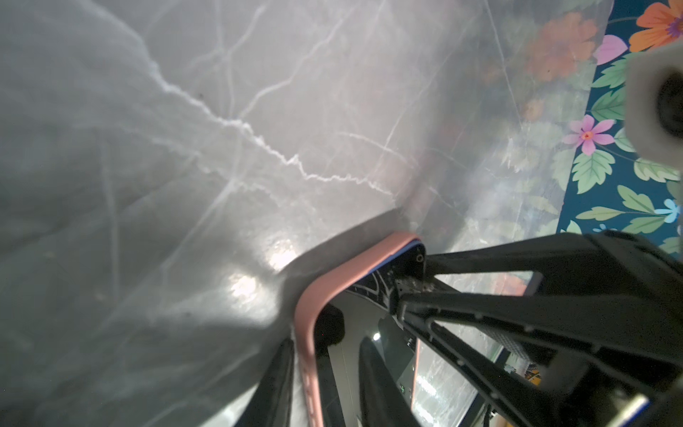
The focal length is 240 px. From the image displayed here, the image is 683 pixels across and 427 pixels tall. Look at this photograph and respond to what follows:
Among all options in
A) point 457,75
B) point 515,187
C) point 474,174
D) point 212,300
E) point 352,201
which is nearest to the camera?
point 212,300

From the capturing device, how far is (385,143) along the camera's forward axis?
0.334 ft

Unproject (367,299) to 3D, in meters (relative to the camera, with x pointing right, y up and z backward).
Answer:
(0.017, -0.033, -0.101)

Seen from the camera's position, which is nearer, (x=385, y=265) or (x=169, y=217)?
(x=169, y=217)

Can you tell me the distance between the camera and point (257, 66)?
64 mm

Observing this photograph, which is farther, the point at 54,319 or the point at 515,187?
the point at 515,187

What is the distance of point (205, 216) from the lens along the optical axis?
6.6cm

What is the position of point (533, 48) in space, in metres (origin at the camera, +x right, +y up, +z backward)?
(0.154, 0.117, -0.178)

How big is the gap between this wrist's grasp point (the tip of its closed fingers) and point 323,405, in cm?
2.0

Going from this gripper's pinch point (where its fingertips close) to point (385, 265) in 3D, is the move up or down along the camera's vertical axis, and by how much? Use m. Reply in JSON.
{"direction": "up", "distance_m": 0.030}

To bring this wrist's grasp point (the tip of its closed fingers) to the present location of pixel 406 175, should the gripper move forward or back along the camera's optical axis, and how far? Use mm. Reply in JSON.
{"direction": "forward", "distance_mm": 22}

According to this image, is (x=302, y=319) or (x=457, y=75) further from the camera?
(x=457, y=75)

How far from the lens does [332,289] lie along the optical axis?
0.089 metres

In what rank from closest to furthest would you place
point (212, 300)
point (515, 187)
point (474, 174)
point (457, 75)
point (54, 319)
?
1. point (54, 319)
2. point (212, 300)
3. point (457, 75)
4. point (474, 174)
5. point (515, 187)

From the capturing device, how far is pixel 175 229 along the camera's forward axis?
0.203 feet

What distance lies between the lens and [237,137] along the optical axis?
0.215 ft

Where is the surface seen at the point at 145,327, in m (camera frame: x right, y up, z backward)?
(-0.048, -0.028, -0.063)

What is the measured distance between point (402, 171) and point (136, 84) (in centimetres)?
9.9

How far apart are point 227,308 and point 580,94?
462 millimetres

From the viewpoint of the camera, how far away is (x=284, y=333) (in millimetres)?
93

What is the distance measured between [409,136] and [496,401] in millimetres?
108

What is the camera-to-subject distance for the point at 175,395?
7.2 cm

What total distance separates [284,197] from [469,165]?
13.7 cm

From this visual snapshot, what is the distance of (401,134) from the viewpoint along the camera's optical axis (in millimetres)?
107

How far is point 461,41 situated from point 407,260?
0.106 meters

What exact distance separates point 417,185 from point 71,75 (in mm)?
125

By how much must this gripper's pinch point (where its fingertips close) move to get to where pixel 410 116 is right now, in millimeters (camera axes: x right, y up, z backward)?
(38, 93, -14)
